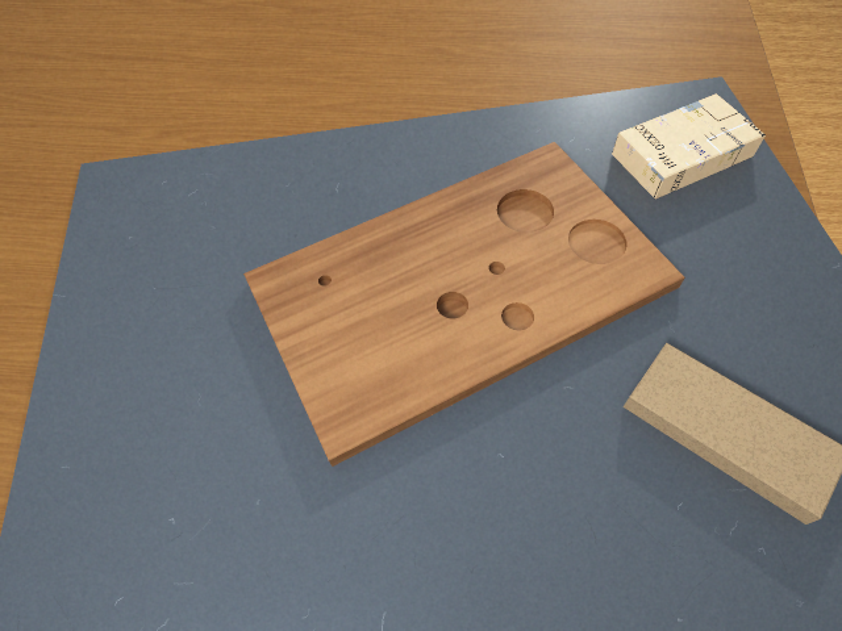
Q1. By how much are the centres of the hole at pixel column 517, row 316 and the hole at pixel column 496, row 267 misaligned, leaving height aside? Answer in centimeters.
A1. 3

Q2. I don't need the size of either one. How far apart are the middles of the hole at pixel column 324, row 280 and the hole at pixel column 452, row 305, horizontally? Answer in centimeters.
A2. 7

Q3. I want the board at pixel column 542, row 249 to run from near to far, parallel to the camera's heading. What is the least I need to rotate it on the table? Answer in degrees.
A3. 66

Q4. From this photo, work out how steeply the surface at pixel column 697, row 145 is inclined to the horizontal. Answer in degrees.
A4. 0

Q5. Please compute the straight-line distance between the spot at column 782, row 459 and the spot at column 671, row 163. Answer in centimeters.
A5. 17

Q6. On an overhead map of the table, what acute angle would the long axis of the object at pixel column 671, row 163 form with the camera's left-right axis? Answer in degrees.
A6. 26

